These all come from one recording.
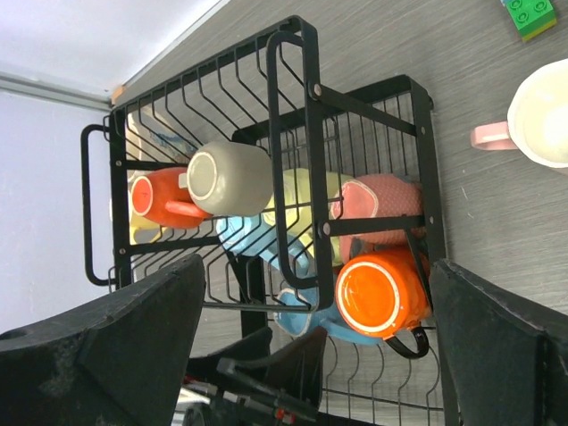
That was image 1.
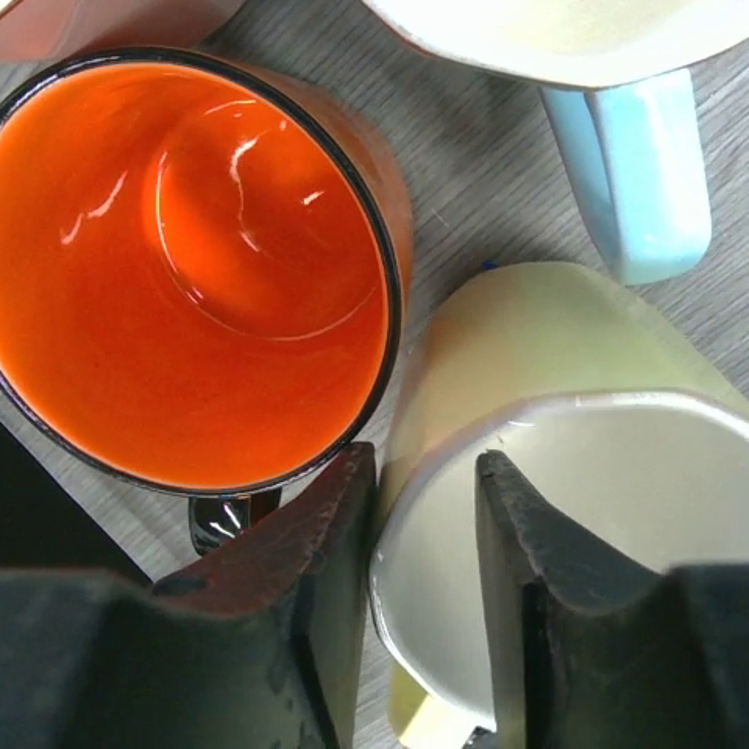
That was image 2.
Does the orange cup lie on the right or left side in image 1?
right
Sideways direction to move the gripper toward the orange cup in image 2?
left
